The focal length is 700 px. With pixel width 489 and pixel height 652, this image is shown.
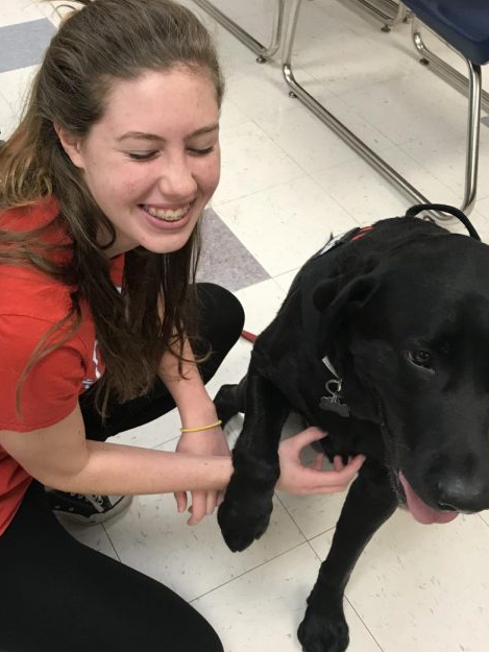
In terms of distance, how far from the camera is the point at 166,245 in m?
0.81

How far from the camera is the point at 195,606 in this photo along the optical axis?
122 centimetres

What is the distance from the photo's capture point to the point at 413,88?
2.43 metres

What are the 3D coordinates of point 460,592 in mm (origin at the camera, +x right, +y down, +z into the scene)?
(390, 482, 1287)

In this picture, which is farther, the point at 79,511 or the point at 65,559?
the point at 79,511

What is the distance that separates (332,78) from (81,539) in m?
1.79

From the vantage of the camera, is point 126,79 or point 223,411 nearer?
point 126,79

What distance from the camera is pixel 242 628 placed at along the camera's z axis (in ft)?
3.97

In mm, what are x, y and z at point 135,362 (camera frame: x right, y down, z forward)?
(-155, 52, 983)

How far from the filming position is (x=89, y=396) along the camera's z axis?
1112mm

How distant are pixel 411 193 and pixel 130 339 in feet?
4.20

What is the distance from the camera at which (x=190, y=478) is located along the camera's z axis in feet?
3.37

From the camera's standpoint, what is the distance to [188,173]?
2.51ft

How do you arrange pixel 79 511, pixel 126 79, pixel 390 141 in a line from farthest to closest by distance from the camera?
pixel 390 141, pixel 79 511, pixel 126 79

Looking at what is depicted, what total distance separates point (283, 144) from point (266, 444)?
1.35m

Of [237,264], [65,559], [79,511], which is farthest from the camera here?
[237,264]

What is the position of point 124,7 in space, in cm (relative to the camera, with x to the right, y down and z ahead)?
(-13, -36, 78)

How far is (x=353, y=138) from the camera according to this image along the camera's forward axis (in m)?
2.16

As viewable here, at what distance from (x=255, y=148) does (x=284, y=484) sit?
1340 millimetres

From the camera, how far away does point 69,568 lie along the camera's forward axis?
3.21ft

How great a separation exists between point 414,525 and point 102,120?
3.25 feet

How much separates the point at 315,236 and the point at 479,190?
22.1 inches

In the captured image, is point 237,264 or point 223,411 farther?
point 237,264
